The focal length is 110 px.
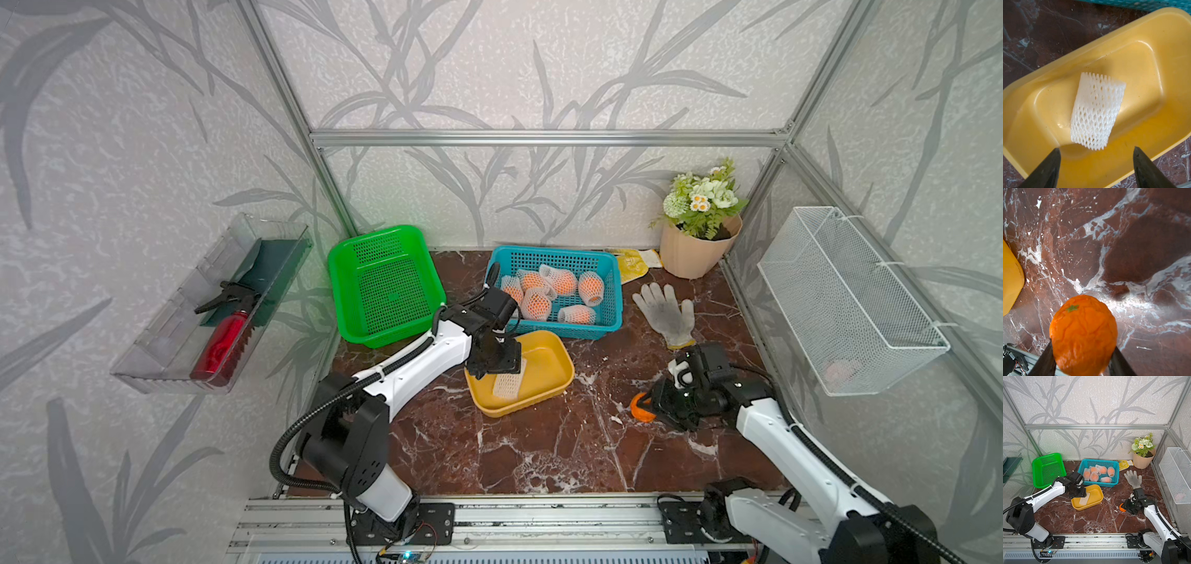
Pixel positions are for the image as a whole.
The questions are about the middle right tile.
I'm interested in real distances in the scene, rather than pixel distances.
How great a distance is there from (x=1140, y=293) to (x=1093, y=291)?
6.1cm

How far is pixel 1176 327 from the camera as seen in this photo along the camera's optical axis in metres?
0.128

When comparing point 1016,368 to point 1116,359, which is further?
point 1016,368

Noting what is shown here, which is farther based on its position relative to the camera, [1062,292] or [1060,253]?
[1062,292]

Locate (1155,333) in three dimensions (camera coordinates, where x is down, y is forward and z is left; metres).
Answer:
(0.057, 0.139, -0.069)

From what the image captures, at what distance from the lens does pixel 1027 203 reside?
0.152 meters

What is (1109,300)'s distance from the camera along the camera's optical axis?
15.0cm

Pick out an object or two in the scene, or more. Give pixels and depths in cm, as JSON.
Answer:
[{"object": "bare orange", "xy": [1083, 328], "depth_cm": 7.0}]

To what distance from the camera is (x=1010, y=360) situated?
38.6 centimetres

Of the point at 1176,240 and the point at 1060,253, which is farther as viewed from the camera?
the point at 1060,253

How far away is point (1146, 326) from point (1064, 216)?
168 mm

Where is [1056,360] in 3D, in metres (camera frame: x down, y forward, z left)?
(0.051, 0.069, 0.028)

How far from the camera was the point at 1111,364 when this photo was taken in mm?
82

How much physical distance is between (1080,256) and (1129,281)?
0.070 meters

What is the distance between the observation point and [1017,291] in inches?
8.30

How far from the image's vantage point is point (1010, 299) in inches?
8.21

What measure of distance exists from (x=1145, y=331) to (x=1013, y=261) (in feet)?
0.821

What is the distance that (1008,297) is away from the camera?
197 mm
